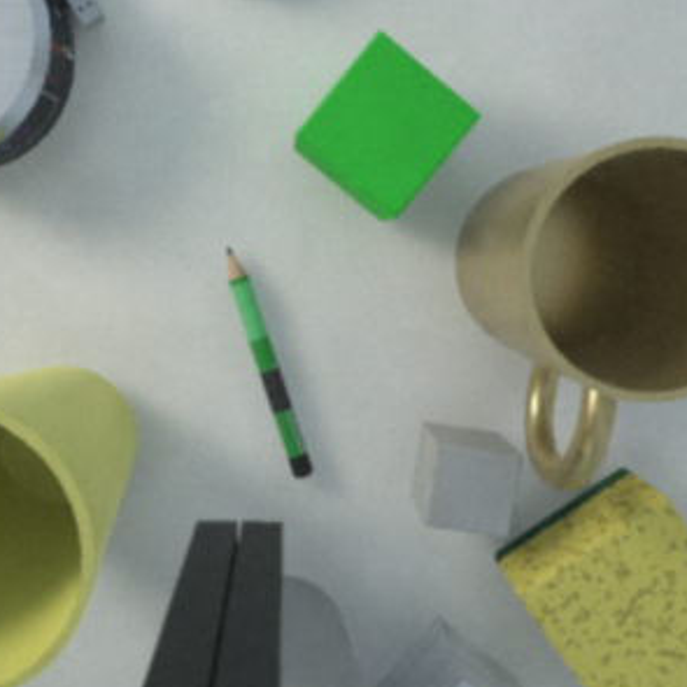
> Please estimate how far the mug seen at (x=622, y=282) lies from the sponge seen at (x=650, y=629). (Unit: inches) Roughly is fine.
5 inches
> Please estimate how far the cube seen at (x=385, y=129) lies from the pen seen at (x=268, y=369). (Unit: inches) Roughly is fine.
4 inches
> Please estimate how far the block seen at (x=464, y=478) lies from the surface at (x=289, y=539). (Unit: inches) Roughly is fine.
3 inches
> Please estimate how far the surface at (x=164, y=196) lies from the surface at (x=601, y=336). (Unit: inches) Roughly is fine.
7 inches
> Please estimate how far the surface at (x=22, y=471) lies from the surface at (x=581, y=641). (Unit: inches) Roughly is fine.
8 inches
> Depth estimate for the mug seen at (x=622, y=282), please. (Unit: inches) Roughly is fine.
11 inches
